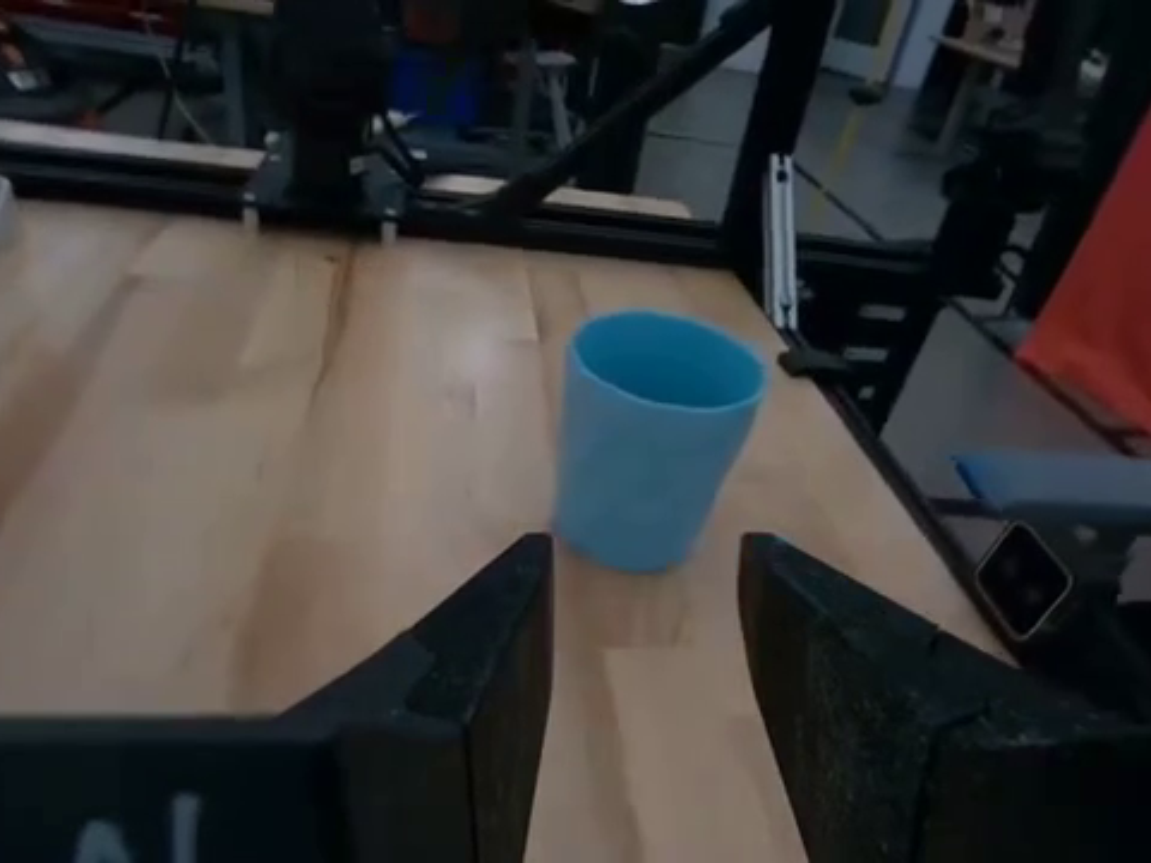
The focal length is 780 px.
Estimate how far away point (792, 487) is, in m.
0.446
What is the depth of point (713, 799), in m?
0.277
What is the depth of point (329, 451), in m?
0.402
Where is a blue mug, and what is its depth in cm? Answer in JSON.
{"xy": [663, 379], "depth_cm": 38.2}
